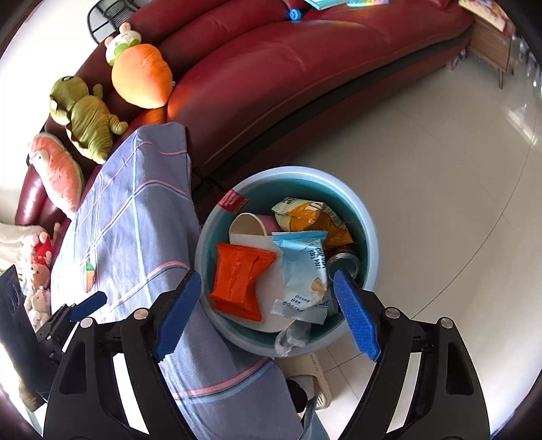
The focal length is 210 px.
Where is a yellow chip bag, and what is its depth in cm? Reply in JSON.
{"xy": [311, 217], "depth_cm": 24.2}
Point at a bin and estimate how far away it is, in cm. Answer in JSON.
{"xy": [367, 217], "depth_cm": 20.3}
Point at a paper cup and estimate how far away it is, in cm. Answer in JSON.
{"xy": [247, 225], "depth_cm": 29.6}
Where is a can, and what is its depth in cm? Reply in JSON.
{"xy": [345, 262], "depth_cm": 27.4}
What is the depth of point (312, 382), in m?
0.433
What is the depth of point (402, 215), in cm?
56.9
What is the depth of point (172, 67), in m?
0.649
